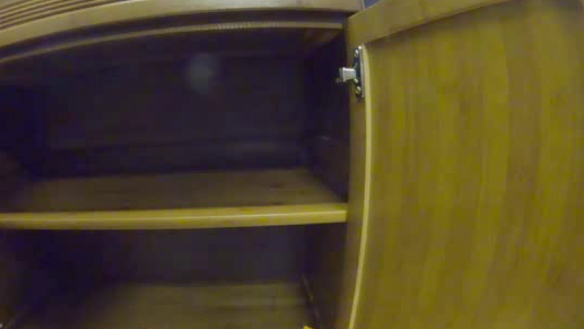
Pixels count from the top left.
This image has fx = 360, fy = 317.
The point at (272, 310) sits 62.4 cm from the camera.
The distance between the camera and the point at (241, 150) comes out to 64.4 cm.
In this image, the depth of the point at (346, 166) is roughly 40.3 cm.
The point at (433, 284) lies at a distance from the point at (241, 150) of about 47.3 cm.
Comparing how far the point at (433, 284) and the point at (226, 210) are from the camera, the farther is the point at (226, 210).
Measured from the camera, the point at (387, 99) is 29.5 cm away.
